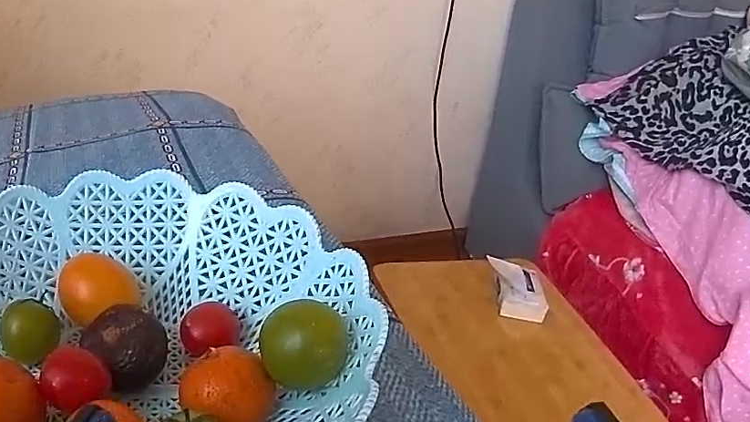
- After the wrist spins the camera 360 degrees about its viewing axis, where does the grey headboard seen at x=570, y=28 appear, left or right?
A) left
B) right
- B) right
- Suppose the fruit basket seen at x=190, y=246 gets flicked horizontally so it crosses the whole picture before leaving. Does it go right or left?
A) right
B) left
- A) right
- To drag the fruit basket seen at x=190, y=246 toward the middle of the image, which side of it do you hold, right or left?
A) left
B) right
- B) right
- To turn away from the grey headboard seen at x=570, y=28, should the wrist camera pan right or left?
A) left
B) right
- A) left
